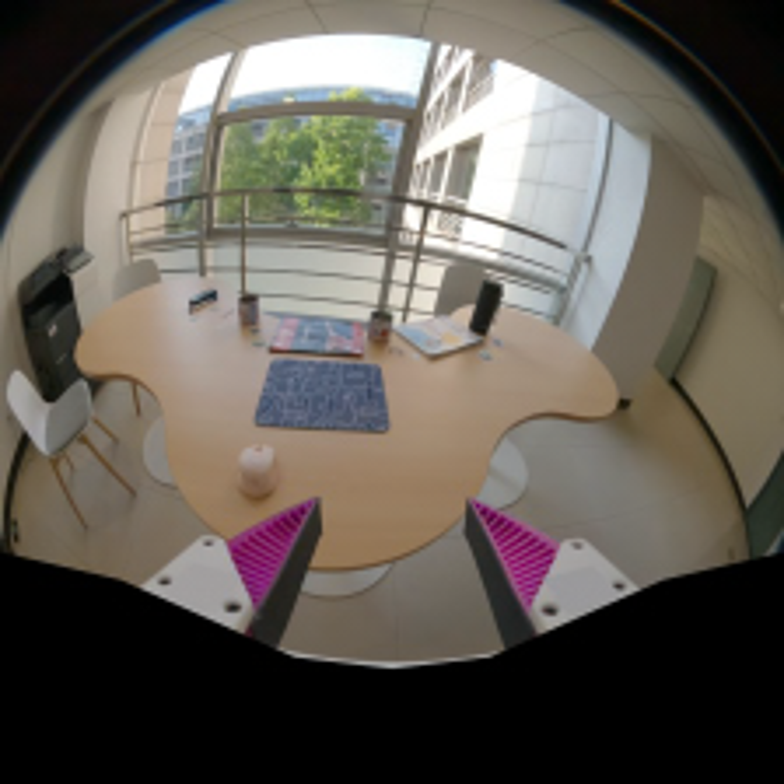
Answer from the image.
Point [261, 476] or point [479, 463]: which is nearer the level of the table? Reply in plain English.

Point [479, 463] is lower.

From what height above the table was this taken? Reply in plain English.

It's 48.7 centimeters up.

